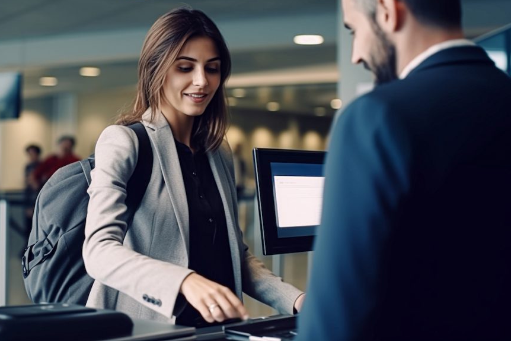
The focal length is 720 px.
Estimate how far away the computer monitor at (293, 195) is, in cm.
169.6
